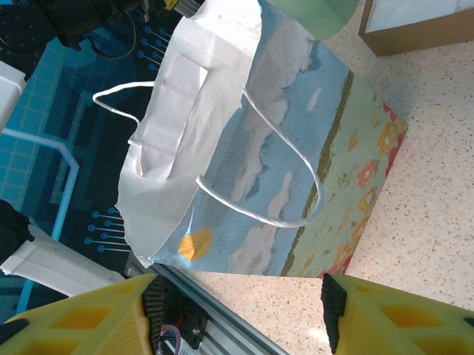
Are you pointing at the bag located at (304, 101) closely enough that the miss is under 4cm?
Nope
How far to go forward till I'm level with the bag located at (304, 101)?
0.177m
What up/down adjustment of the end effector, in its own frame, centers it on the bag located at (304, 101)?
Up: 0.025m
